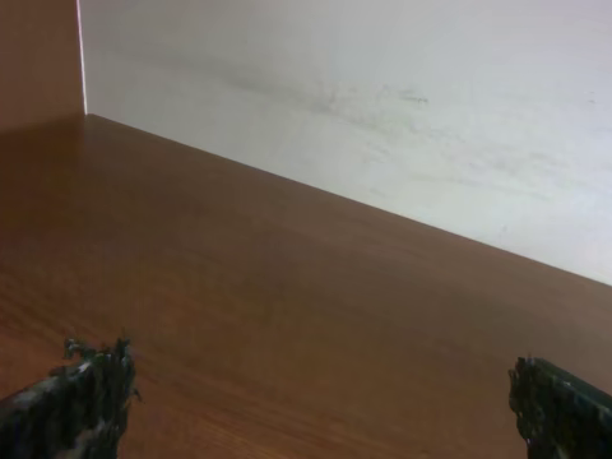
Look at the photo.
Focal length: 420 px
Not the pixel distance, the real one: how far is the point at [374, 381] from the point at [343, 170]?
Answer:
roughly 35.9 centimetres
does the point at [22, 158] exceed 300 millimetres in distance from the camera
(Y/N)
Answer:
Y
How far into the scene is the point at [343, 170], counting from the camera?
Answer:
roughly 62.2 centimetres
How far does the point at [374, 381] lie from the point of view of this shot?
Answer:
roughly 33.3 centimetres
